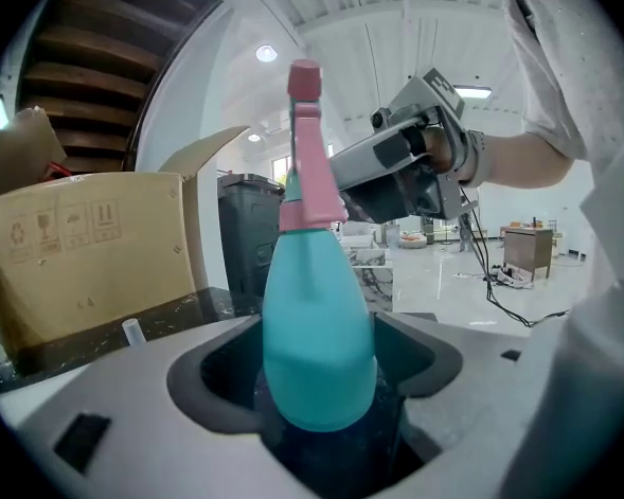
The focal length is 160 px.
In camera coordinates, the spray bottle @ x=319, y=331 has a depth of 7.0 cm.
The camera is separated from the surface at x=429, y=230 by 411.7 cm.
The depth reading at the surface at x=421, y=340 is 5.0 cm.
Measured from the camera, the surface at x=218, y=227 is 62.8 cm away.
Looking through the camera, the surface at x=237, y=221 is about 83.0 cm away.
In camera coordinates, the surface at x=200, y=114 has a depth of 48.4 cm.
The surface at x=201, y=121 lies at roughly 48.6 cm from the camera.
